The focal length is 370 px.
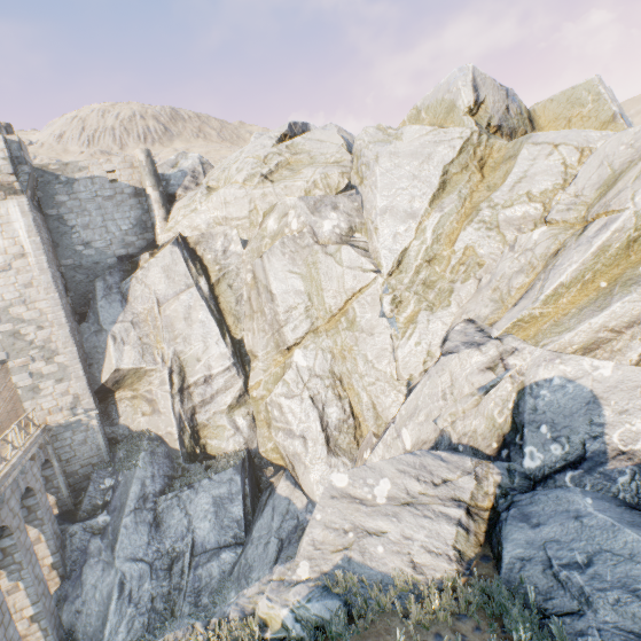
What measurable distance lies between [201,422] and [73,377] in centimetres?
734

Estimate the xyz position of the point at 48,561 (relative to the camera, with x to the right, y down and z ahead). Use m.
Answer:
(-12.50, 11.04, 17.29)

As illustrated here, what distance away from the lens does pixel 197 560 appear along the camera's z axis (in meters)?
16.6

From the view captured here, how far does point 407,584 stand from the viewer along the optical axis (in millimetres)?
6096

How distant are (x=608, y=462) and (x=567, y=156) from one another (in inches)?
463

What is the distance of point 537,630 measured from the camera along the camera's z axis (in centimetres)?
495

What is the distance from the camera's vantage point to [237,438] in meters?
19.6

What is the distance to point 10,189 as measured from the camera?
722 inches

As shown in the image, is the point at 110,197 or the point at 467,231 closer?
the point at 467,231

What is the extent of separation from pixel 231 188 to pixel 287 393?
1293 centimetres

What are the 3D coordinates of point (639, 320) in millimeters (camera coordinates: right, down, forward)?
(6935, -13, 7957)

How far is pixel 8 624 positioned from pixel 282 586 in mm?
12555

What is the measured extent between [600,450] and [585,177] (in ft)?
28.2

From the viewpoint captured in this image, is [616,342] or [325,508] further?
[616,342]

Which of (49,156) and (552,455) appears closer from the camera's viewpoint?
(552,455)

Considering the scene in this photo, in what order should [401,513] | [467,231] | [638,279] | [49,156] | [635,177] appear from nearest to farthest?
[401,513]
[638,279]
[635,177]
[467,231]
[49,156]

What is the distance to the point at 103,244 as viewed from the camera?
75.1 feet

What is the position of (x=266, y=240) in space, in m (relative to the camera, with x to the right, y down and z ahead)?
(-3.04, -4.56, 20.55)

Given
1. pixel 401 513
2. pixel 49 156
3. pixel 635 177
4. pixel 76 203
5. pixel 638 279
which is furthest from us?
pixel 49 156

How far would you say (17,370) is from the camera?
62.9 feet

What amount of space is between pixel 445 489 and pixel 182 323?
1756cm

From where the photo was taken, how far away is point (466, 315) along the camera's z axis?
12798mm

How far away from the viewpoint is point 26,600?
47.6 feet
